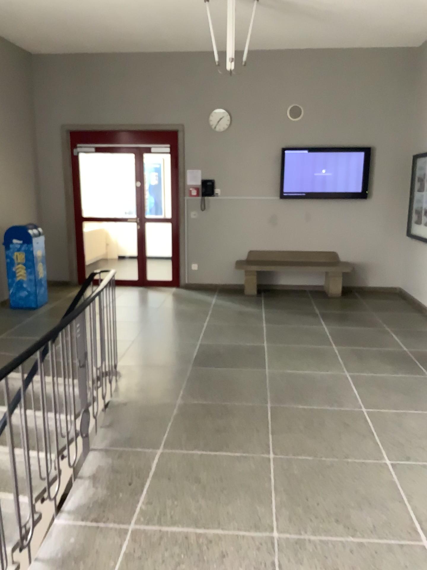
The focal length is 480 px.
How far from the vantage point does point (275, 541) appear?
2.19m

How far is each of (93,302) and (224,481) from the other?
1748mm

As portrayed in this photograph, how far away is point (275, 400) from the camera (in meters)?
3.61

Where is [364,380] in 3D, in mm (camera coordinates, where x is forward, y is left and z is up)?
(3957, -1262, -845)

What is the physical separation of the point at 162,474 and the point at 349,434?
1258mm

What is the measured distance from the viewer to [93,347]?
3365 millimetres

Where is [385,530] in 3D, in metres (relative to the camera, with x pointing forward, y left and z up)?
(2.27, -0.82, -1.19)

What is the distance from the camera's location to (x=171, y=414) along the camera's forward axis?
340cm

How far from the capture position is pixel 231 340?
4.95 metres

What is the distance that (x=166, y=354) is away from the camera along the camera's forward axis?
461 cm

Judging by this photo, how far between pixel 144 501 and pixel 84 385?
2.66 ft

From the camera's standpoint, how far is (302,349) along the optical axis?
4664mm

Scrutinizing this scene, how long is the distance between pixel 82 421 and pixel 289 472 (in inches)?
49.2

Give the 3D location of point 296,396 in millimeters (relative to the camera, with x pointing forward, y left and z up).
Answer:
(3676, -641, -905)

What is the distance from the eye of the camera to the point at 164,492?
2.54 meters

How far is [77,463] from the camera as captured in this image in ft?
8.98

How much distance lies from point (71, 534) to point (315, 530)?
1149mm
